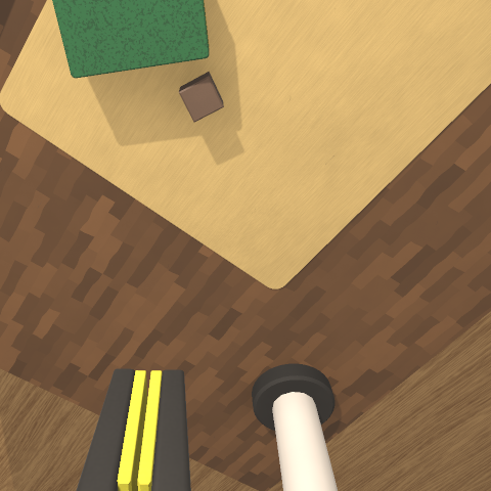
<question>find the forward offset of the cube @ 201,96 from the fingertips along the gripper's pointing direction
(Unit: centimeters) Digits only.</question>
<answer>28.6</answer>
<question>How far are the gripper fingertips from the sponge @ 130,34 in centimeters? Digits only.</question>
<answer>28.4</answer>
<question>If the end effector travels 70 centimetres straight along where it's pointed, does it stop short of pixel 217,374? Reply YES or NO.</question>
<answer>NO</answer>
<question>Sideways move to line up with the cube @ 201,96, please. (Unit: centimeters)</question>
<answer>1.4 right</answer>
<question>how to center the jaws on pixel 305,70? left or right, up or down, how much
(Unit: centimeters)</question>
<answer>9.6 right, 3.3 up</answer>
